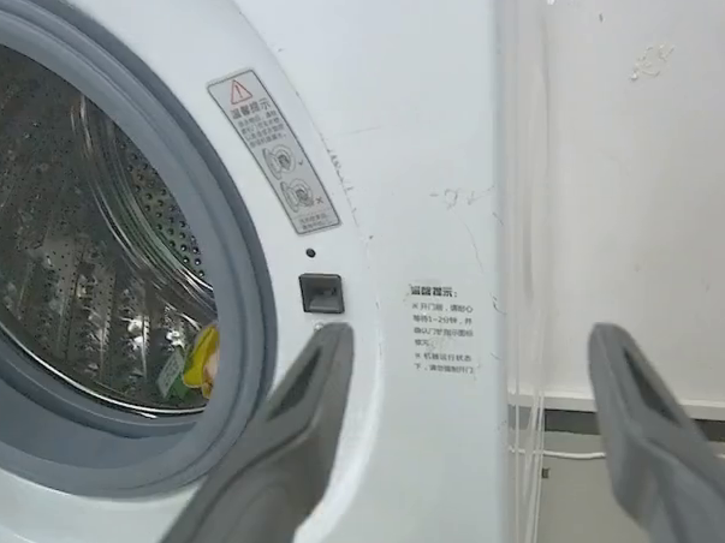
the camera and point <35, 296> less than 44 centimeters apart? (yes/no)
no

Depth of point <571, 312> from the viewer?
Close to 81.9 centimeters.

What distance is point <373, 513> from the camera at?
Roughly 33.7 centimeters.

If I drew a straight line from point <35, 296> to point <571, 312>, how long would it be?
approx 64.3 centimeters

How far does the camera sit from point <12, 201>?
I'd estimate 58.1 centimeters.

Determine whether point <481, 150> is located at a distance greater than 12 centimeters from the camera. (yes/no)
yes

